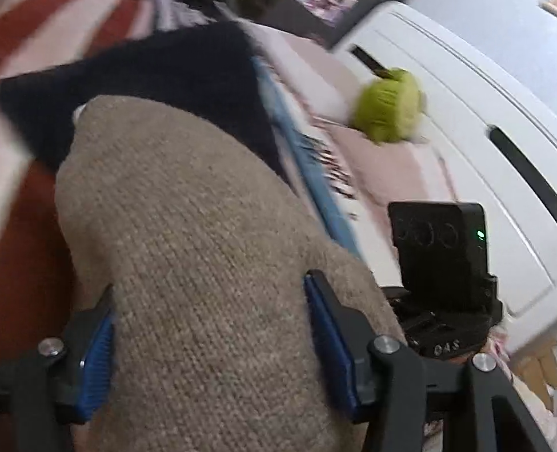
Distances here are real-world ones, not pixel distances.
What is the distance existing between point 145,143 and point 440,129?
1225 millimetres

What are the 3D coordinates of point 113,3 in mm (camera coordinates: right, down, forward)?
(-388, -546, 661)

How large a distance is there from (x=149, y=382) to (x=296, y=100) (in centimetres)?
108.3

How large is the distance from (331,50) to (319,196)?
1252 millimetres

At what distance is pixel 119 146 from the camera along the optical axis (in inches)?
5.31

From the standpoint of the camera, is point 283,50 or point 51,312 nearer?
point 51,312

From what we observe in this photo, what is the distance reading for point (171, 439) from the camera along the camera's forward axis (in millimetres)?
70

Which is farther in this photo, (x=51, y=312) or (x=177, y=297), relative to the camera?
(x=51, y=312)

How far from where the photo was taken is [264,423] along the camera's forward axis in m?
0.076

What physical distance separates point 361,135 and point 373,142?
0.137ft

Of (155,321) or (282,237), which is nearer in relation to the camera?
(155,321)

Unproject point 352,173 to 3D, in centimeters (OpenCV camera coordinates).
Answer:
(19.4, -13.2, 89.4)

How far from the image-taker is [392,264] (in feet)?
2.341

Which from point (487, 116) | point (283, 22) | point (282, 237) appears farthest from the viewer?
point (283, 22)

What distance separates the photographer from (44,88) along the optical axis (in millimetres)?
264

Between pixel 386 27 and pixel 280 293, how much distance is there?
5.542 ft

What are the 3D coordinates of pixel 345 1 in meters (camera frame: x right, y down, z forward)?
(0.396, -1.137, 1.532)

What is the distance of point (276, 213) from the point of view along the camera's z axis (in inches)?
5.00

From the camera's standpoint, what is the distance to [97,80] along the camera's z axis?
0.293 meters

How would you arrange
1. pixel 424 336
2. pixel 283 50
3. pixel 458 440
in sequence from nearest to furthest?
pixel 458 440
pixel 424 336
pixel 283 50

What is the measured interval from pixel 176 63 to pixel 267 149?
0.477ft

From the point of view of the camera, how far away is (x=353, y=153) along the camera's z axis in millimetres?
927

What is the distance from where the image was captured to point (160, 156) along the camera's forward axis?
13.0cm
